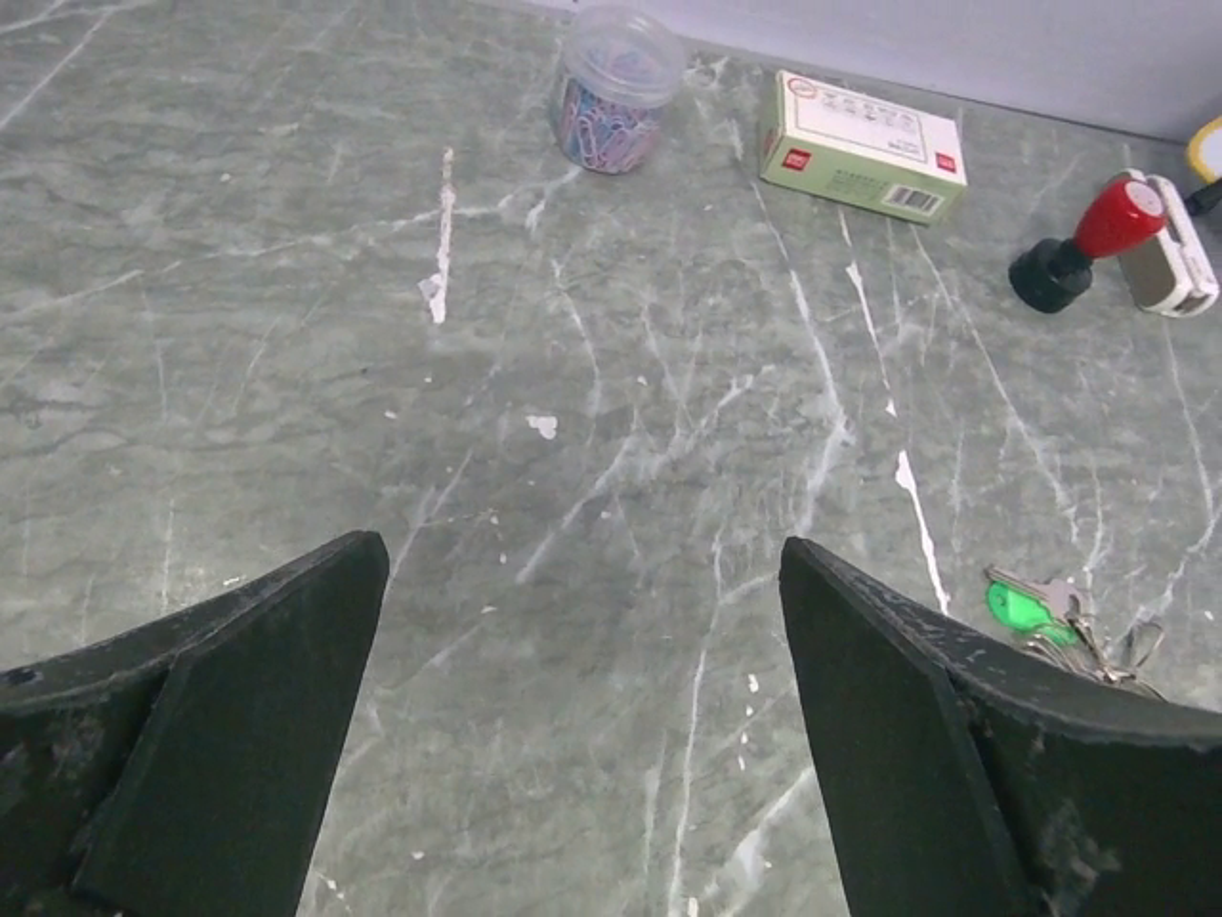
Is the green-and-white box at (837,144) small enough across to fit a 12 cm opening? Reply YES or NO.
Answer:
YES
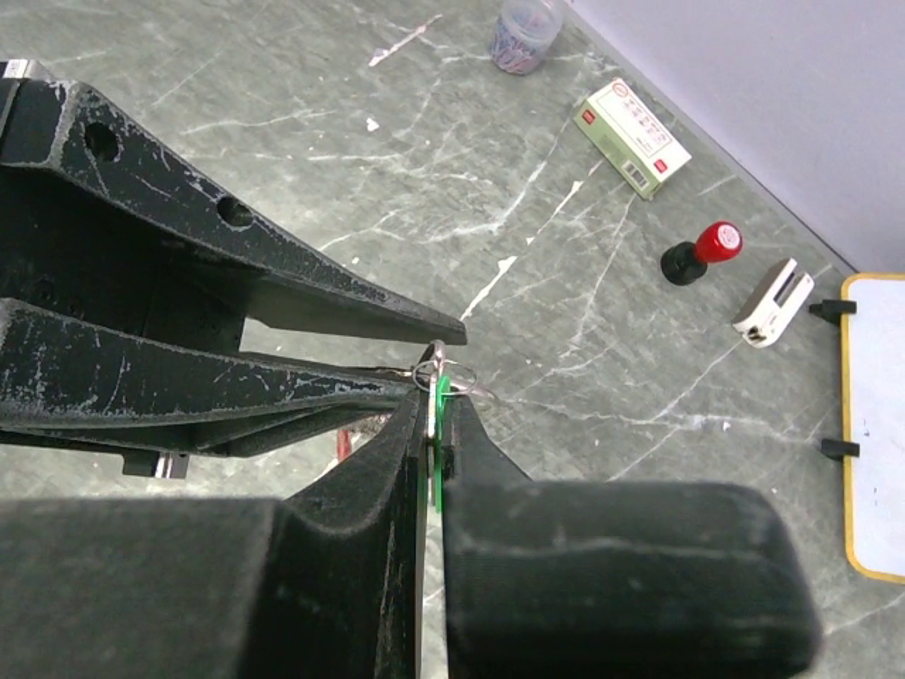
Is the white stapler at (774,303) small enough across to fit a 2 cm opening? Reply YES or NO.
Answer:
NO
